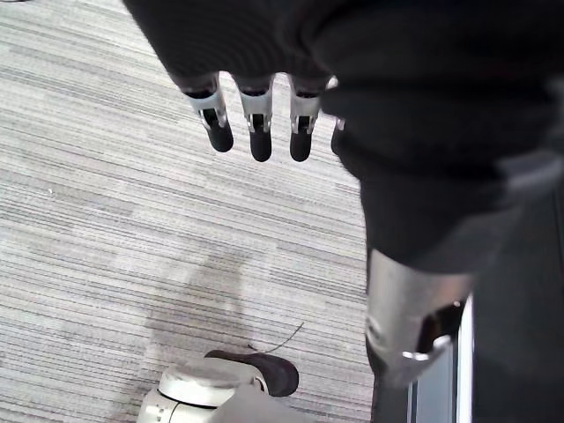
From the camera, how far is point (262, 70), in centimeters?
8.5 centimeters
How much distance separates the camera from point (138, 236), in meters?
0.547 meters
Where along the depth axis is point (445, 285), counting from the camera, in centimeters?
7.8 centimeters
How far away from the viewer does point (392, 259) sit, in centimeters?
8.0 centimeters
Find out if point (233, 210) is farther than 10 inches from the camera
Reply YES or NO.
YES
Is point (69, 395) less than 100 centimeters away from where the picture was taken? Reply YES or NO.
YES
